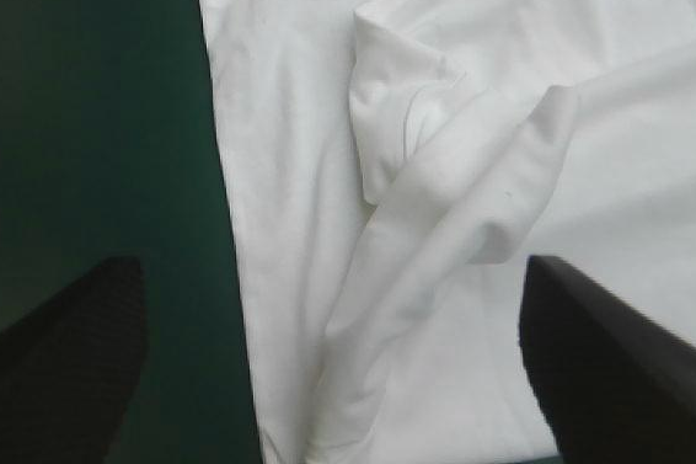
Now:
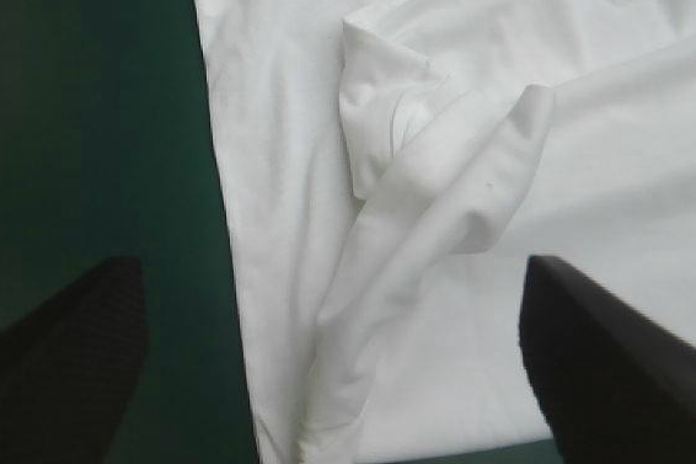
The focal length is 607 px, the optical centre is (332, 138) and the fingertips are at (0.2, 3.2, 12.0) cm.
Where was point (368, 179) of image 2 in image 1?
[379, 183]
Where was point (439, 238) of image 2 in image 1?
[454, 249]
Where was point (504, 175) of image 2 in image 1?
[525, 183]
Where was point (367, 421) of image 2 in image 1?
[377, 437]
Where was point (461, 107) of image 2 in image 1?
[479, 108]
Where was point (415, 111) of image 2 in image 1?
[429, 111]
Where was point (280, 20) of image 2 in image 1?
[288, 11]
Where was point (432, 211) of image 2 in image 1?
[447, 220]
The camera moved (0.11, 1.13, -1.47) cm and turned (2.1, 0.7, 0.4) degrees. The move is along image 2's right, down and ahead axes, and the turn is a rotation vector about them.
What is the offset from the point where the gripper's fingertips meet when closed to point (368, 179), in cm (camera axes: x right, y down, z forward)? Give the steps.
Same point in image 1: (379, 183)
Lens distortion: small
With the camera's turn undone = (379, 183) rotated by (-2.1, -0.7, -0.4) degrees = (372, 205)
Disparity in y = 205 - 179 = 26 px
Pixels from centre = 205 - 138 = 67 px
Depth = (focal length * move down - pixels from centre * move ahead) / disparity = (607 * 1.13 - 67 * (-1.47)) / 26 = (685.91 - (-98.49)) / 26 = 784.4 / 26 = 30.2 cm
Right of the camera = (x - centre x) * depth / focal length = (368 - 332) * 30.2 / 607 = 1.8 cm
Down from the camera = (y - centre y) * depth / focal length = (179 - 138) * 30.2 / 607 = 2.0 cm
Offset = (right, down, depth) - fingertips = (1.8, 2.0, 30.2) - (0.2, 3.2, 12.0) = (1.6, -1.2, 18.2) cm
Between the fingers? no
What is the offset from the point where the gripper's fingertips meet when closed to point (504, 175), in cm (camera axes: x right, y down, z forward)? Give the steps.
Same point in image 1: (525, 183)
Lens distortion: small
With the camera's turn undone = (525, 183) rotated by (-2.1, -0.7, -0.4) degrees = (518, 204)
Disparity in y = 204 - 175 = 29 px
Pixels from centre = 204 - 138 = 66 px
Depth = (focal length * move down - pixels from centre * move ahead) / disparity = (607 * 1.13 - 66 * (-1.47)) / 29 = (685.91 - (-97.02)) / 29 = 782.93 / 29 = 27.0 cm
Right of the camera = (x - centre x) * depth / focal length = (504 - 332) * 27.0 / 607 = 7.7 cm
Down from the camera = (y - centre y) * depth / focal length = (175 - 138) * 27.0 / 607 = 1.6 cm
Offset = (right, down, depth) - fingertips = (7.7, 1.6, 27.0) - (0.2, 3.2, 12.0) = (7.5, -1.6, 15.0) cm
Between the fingers? no
